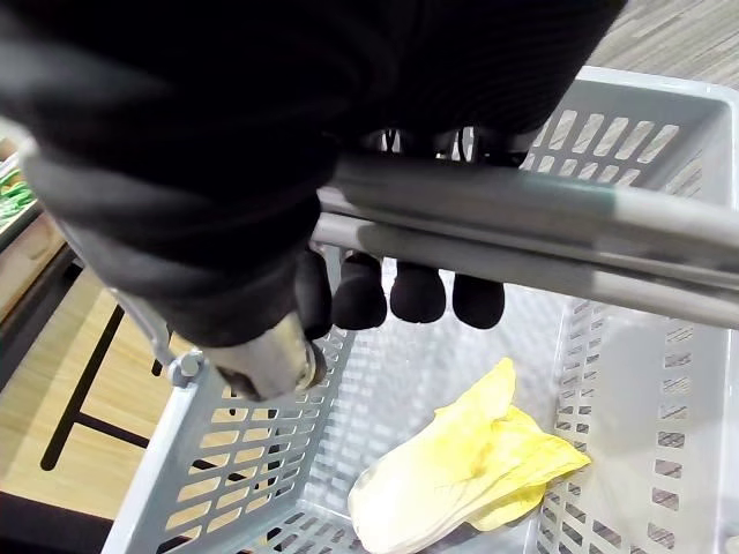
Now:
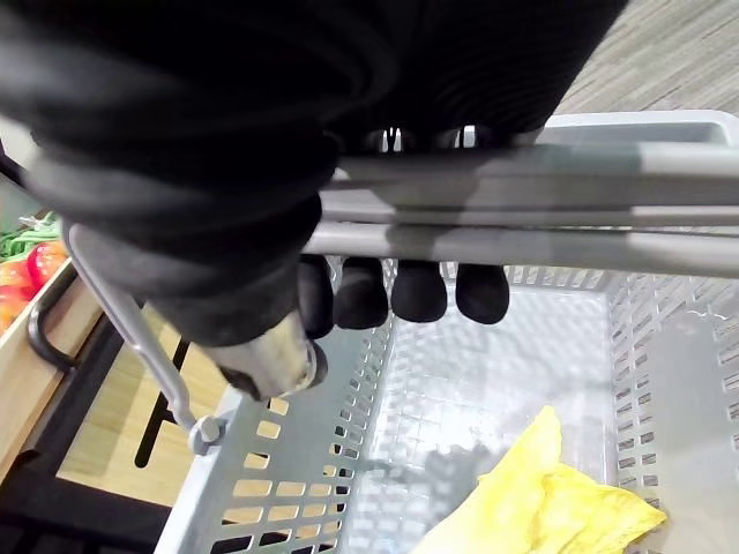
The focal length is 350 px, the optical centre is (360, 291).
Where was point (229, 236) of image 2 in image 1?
on the gripper
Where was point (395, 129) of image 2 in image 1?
on the gripper
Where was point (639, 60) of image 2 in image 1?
hidden
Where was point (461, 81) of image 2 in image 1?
on the gripper
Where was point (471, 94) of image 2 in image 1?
on the gripper
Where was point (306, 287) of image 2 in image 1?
on the gripper
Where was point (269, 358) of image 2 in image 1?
on the gripper
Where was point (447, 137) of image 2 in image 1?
on the gripper
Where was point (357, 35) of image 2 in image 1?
on the gripper
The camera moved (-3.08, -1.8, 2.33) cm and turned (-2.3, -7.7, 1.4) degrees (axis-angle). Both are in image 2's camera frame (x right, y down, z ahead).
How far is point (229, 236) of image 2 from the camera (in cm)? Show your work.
In image 1: it moves with the camera, so can't triangulate
Depth ≈ 5.2 cm
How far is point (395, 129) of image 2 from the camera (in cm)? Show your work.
In image 1: it moves with the camera, so can't triangulate
Depth ≈ 8.4 cm
